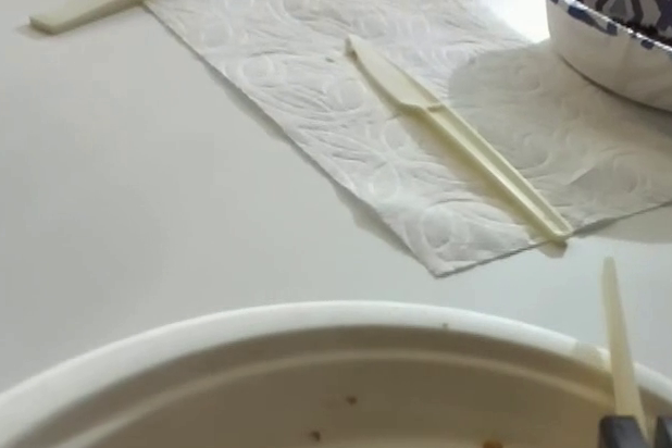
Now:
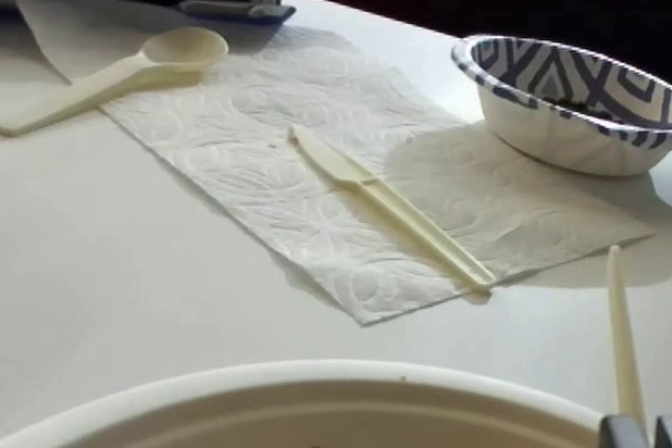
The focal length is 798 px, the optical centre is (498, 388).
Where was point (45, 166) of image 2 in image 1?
[89, 72]
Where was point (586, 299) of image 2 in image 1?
[662, 255]
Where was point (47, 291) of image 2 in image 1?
[101, 222]
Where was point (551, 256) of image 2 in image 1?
[627, 204]
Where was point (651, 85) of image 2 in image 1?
out of view
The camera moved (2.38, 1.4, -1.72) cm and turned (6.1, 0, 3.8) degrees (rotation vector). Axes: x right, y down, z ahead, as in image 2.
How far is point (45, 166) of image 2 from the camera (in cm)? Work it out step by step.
Match in image 1: (89, 72)
Lens distortion: small
Without the rotation = (89, 72) rotated by (-6.1, 0, -3.8) degrees = (86, 193)
Parallax in x = 86 - 45 = 41 px
Pixels from centre = 86 - 498 = -412 px
Depth = (focal length * move right - pixels from centre * move ahead) / parallax = (798 * 2.38 - (-412) * (-1.72)) / 41 = (1899.24 - 708.64) / 41 = 1190.6 / 41 = 29.0 cm
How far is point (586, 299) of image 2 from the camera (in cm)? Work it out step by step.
Match in image 1: (662, 255)
Lens distortion: small
Without the rotation = (662, 255) rotated by (-6.1, 0, -3.8) degrees = (654, 331)
Parallax in x = 654 - 586 = 68 px
Pixels from centre = 654 - 498 = 156 px
Depth = (focal length * move right - pixels from centre * move ahead) / parallax = (798 * 2.38 - 156 * (-1.72)) / 68 = (1899.24 - (-268.32)) / 68 = 2167.56 / 68 = 31.9 cm
